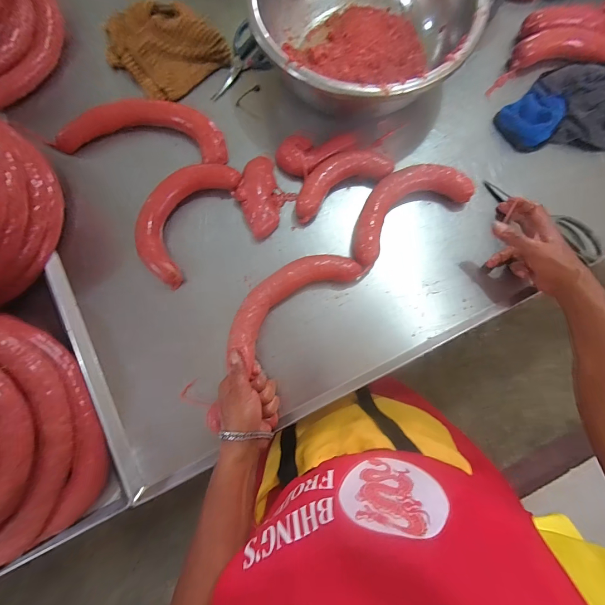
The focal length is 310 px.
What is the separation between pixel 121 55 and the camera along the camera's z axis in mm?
536

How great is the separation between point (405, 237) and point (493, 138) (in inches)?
9.73

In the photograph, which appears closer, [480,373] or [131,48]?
[131,48]

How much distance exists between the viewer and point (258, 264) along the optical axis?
49.9 centimetres

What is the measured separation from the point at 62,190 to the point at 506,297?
72.9cm

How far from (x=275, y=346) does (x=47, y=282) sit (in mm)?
369

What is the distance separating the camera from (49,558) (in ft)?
4.094

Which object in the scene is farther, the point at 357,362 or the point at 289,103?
the point at 289,103

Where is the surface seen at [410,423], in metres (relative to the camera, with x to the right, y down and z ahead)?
(0.161, 0.180, 0.460)

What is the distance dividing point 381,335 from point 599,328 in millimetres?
257

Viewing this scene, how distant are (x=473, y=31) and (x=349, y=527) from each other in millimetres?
622

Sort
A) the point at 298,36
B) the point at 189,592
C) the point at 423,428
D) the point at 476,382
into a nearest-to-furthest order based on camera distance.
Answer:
the point at 189,592, the point at 423,428, the point at 298,36, the point at 476,382

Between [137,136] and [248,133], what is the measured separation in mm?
186

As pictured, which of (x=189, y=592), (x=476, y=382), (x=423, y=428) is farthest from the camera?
(x=476, y=382)

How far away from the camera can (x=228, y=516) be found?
34.4cm

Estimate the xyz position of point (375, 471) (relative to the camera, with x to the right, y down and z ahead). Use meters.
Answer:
(0.072, 0.167, 0.306)

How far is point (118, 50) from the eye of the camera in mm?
535

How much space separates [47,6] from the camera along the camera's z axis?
0.536m

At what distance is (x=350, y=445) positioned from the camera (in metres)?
0.404

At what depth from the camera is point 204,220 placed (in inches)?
19.91

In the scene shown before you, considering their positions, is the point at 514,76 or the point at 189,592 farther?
the point at 514,76

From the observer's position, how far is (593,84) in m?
0.520

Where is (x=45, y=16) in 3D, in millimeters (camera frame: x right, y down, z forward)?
(-452, -503, 546)
